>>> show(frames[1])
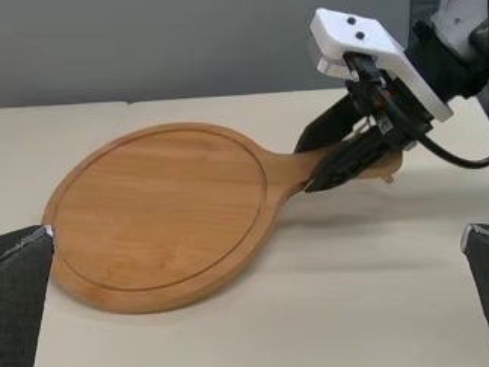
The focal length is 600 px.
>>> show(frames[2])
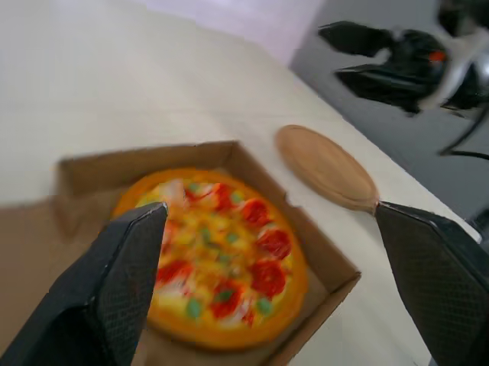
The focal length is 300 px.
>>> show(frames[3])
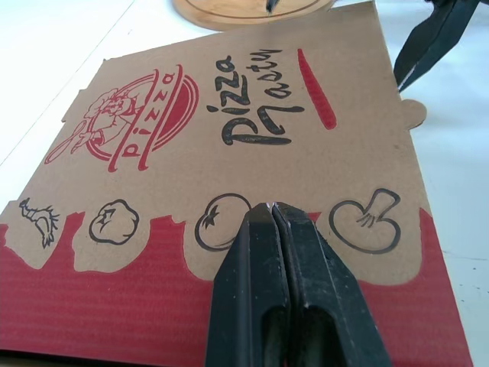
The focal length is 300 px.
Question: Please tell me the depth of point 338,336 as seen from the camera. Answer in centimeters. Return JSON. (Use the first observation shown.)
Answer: {"value_cm": 36.8}

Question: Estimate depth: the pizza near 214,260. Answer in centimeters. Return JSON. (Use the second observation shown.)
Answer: {"value_cm": 22.6}

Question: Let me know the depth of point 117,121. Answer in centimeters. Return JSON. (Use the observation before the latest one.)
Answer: {"value_cm": 32.8}

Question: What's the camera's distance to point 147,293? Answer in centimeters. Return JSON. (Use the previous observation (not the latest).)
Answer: {"value_cm": 8.1}

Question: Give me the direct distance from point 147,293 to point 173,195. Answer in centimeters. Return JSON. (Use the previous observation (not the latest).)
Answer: {"value_cm": 17.7}

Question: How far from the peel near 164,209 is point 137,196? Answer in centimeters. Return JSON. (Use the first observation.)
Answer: {"value_cm": 3.2}

